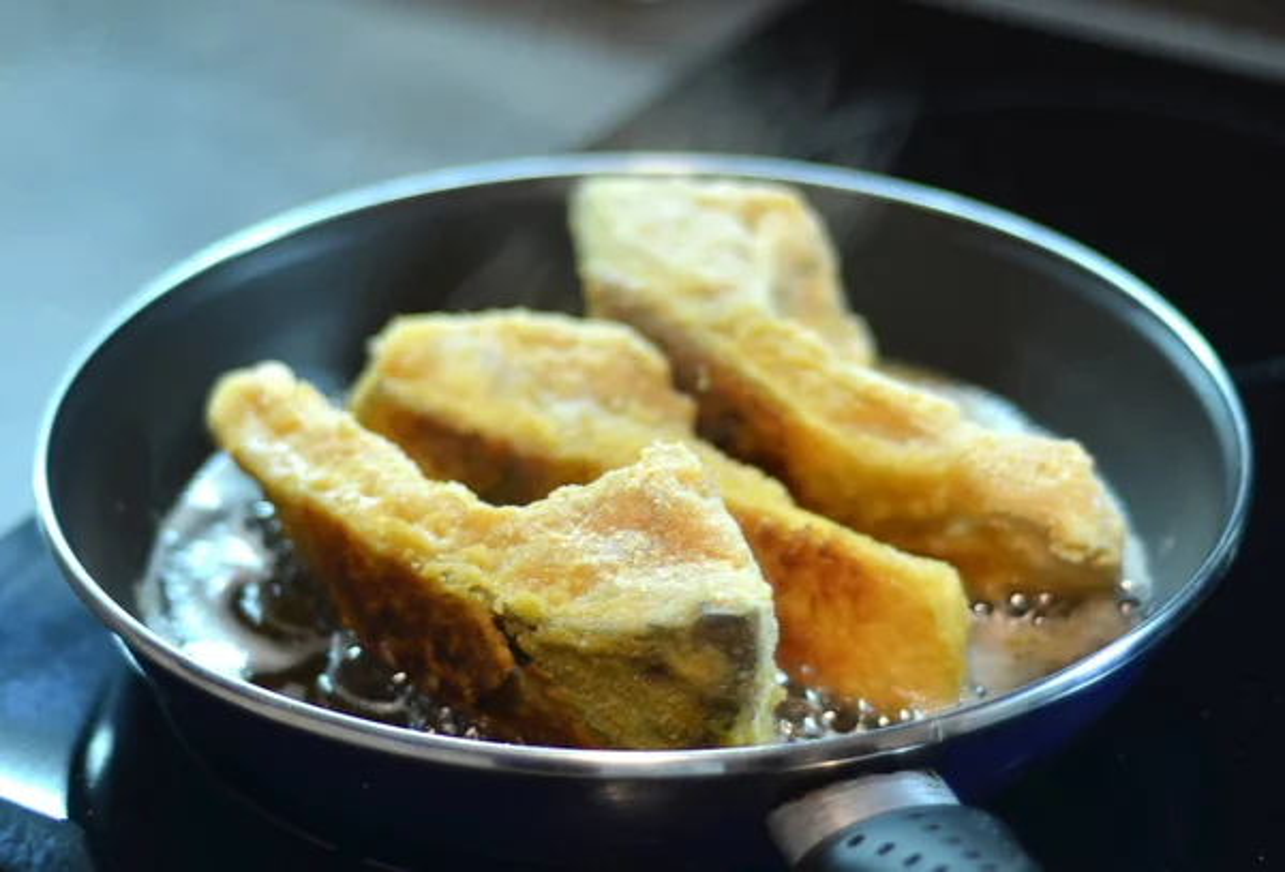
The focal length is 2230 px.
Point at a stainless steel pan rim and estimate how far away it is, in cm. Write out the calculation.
Location: (660, 761)
Endpoints: (43, 504), (1251, 470)
Size in the image = √((1251 − 43)² + (504 − 470)²) = 1208 px
Actual size ≈ 21.6 cm
Distance from the camera = focal length × actual size ÷ size in the image = 2230 × 21.6 ÷ 1208 = 39.9 cm
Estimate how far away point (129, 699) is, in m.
0.470
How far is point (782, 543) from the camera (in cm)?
44.7
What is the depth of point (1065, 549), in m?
0.458
